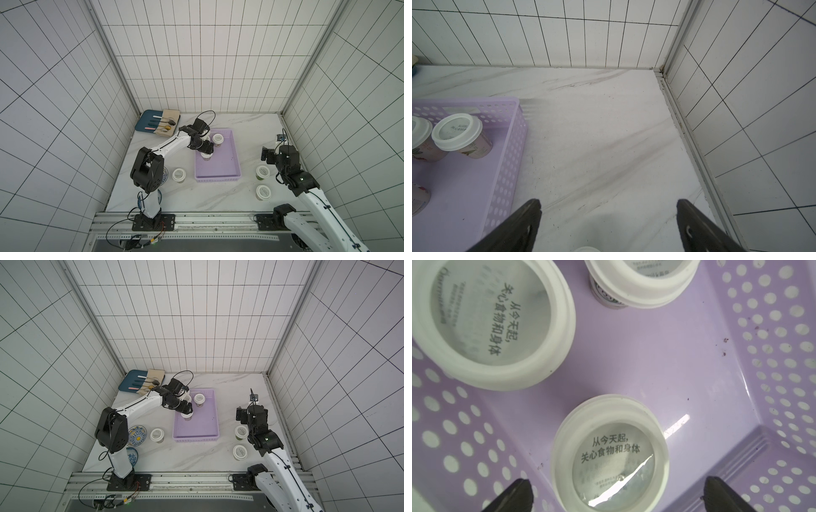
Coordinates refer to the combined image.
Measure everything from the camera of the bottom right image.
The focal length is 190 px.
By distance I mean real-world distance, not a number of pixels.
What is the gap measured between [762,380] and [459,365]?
10.08 inches

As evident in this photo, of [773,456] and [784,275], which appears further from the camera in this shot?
[773,456]

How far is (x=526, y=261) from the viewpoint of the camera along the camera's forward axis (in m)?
0.09

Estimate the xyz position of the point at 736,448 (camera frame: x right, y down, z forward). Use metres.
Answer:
(0.145, 0.069, 0.238)

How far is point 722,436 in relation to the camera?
229 millimetres

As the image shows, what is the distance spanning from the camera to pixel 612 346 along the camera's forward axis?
0.575 feet

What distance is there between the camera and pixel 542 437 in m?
0.17

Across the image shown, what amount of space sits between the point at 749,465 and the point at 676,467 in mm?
103

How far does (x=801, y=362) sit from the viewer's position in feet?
0.55

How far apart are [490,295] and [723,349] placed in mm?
217

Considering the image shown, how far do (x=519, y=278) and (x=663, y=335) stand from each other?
137 millimetres

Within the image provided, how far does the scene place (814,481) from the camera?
0.20 m

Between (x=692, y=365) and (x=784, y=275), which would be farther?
(x=692, y=365)

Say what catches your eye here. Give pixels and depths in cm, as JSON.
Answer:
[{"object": "white lid", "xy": [609, 462], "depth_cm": 10.9}]

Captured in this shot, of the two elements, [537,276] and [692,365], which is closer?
[537,276]

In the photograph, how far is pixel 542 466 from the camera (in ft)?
0.56

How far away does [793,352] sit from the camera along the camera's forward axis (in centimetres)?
16.8

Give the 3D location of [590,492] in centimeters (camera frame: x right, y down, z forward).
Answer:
(-1.3, 5.4, 10.8)
